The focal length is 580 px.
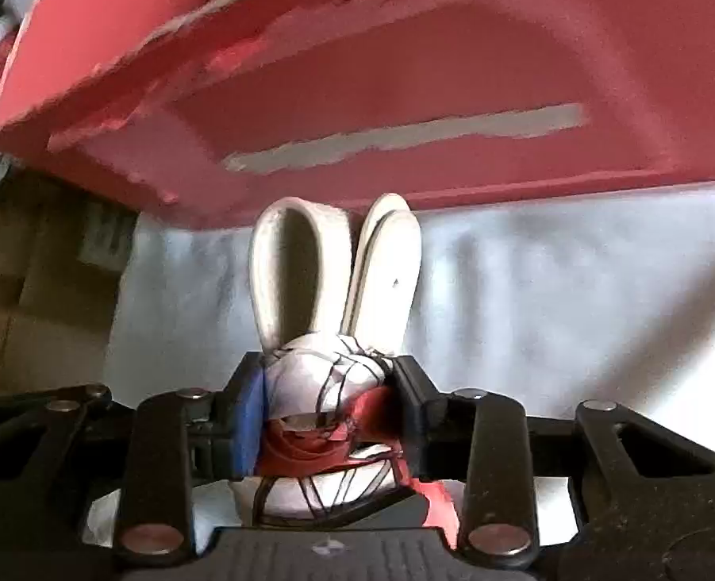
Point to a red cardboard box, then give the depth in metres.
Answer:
(488, 25), 0.112 metres

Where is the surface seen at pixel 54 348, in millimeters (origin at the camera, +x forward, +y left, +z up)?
(1903, 1066, -227)

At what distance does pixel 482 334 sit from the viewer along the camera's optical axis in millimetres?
204

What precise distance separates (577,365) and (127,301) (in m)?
0.272

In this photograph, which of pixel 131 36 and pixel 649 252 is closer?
pixel 649 252

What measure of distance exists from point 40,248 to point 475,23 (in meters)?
1.295

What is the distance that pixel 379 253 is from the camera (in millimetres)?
136

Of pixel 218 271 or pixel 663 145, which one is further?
pixel 218 271

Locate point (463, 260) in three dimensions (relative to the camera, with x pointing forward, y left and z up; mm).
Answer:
(215, -39, 11)

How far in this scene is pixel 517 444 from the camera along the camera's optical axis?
8.0cm

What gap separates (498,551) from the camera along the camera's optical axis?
0.058 metres

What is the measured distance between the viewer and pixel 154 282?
0.333 metres

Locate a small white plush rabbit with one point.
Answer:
(321, 382)

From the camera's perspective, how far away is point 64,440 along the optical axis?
2.96 inches

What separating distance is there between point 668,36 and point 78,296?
1.375 metres

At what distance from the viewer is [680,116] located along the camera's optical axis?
0.133 m

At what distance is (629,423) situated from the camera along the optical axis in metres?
0.082

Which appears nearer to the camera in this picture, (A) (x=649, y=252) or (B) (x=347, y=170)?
(A) (x=649, y=252)

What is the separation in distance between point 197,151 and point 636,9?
0.150 meters
